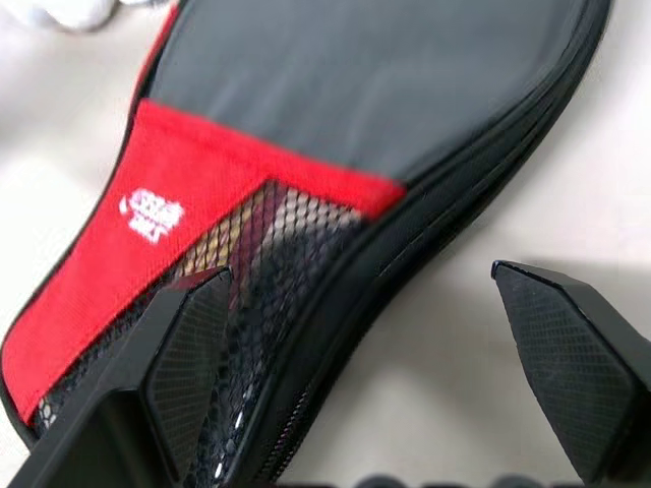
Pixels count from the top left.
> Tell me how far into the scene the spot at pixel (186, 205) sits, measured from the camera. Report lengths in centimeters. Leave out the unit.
14.2
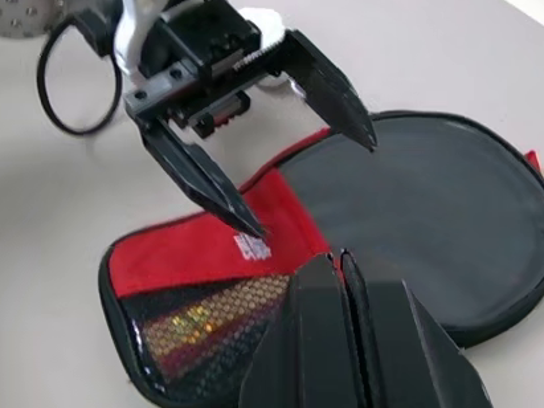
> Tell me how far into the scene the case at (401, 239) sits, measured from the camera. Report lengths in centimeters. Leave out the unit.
31.4
